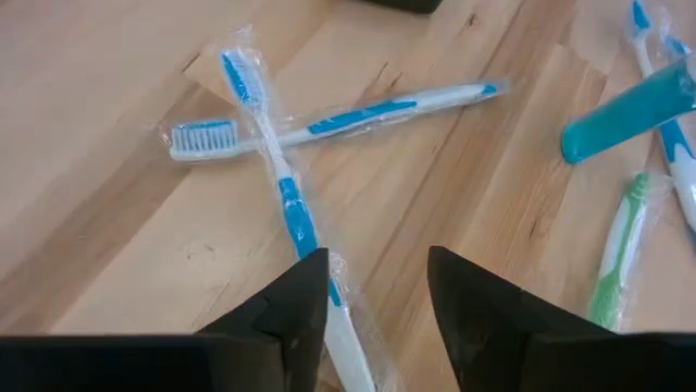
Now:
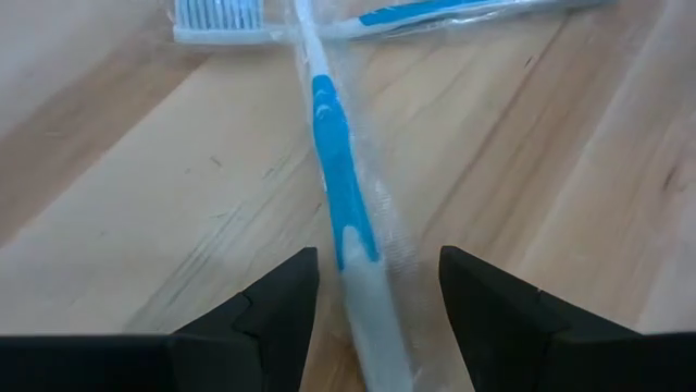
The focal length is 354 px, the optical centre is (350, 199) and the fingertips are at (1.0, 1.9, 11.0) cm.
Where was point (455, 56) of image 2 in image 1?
[380, 149]
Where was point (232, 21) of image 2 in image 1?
[214, 142]
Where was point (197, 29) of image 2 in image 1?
[189, 150]
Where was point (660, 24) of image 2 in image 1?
[527, 111]
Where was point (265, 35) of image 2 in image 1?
[239, 149]
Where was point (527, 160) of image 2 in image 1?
[436, 224]
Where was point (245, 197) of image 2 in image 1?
[233, 272]
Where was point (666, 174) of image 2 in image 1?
[530, 226]
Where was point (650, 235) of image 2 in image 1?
[521, 271]
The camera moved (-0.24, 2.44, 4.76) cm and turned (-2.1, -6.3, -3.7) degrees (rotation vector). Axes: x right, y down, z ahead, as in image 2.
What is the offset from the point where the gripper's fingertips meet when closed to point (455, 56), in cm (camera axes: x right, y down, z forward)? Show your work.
Match in image 1: (380, 149)
Lens distortion: small
Corrected for the turn = (380, 149) rotated by (2.1, 6.3, 3.7) degrees = (424, 138)
Disparity in y = 138 - 56 = 82 px
Pixels from centre = 138 - 199 = -61 px
Depth = (focal length · move down - pixels from centre · move ahead) / disparity = (354 · 2.44 - (-61) · 4.76) / 82 = (863.76 - (-290.36)) / 82 = 1154.12 / 82 = 14.1 cm
Right of the camera = (x - centre x) · depth / focal length = (455 - 350) · 14.1 / 354 = 4.2 cm
Down from the camera = (y - centre y) · depth / focal length = (56 - 199) · 14.1 / 354 = -5.7 cm
From the fingertips = (right, down, depth) - fingertips = (4.2, -5.7, 14.1) - (1.0, 1.9, 11.0) = (3.2, -7.6, 3.1) cm
Between the fingers? no
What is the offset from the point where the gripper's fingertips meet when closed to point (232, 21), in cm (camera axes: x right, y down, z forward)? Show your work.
Match in image 1: (214, 142)
Lens distortion: small
Corrected for the turn = (214, 142) rotated by (2.1, 6.3, 3.7) degrees = (260, 124)
Disparity in y = 124 - 21 = 103 px
Pixels from centre = 124 - 199 = -75 px
Depth = (focal length · move down - pixels from centre · move ahead) / disparity = (354 · 2.44 - (-75) · 4.76) / 103 = (863.76 - (-357)) / 103 = 1220.76 / 103 = 11.9 cm
Right of the camera = (x - centre x) · depth / focal length = (232 - 350) · 11.9 / 354 = -4.0 cm
Down from the camera = (y - centre y) · depth / focal length = (21 - 199) · 11.9 / 354 = -6.0 cm
From the fingertips = (right, down, depth) - fingertips = (-4.0, -6.0, 11.9) - (1.0, 1.9, 11.0) = (-5.0, -7.9, 0.9) cm
Between the fingers? no
